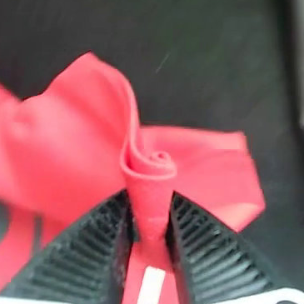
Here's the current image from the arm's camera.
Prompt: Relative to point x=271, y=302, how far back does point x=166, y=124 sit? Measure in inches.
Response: 5.9 inches

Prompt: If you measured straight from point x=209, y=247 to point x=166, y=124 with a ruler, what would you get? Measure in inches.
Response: 5.3 inches

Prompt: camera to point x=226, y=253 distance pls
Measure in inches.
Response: 3.8 inches

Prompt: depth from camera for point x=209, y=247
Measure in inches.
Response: 3.9 inches

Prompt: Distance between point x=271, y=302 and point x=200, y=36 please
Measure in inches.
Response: 7.2 inches

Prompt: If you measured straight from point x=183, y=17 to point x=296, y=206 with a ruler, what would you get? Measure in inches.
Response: 5.4 inches

